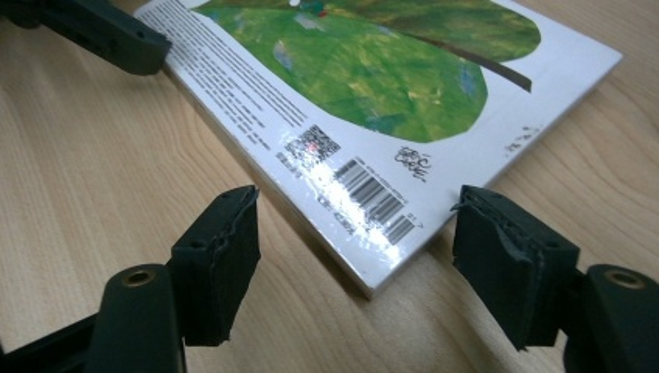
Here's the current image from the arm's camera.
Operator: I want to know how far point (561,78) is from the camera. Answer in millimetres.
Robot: About 129 mm.
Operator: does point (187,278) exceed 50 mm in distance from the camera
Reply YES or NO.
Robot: YES.
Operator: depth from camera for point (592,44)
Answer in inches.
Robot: About 5.3 in.
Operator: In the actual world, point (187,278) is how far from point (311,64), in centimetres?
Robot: About 9.8 cm.
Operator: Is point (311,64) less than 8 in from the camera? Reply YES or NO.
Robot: YES.
